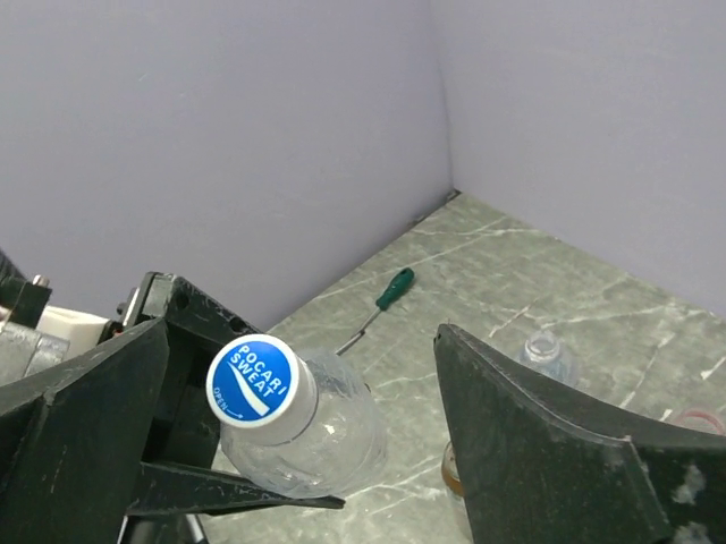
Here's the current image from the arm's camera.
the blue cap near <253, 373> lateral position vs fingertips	0.5 inches to the left
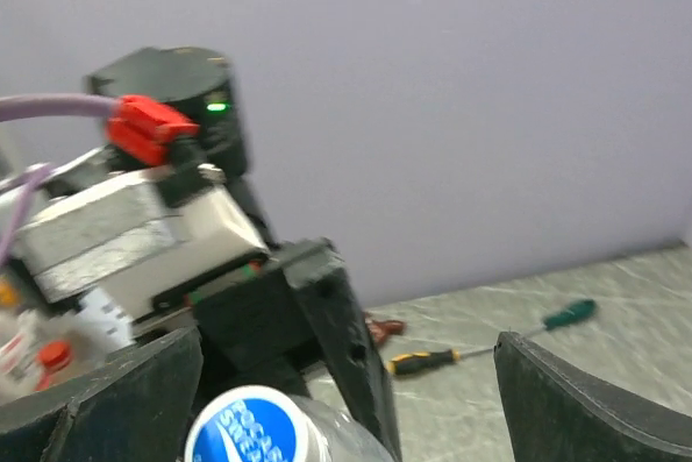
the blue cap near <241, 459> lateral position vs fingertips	0.9 inches to the left
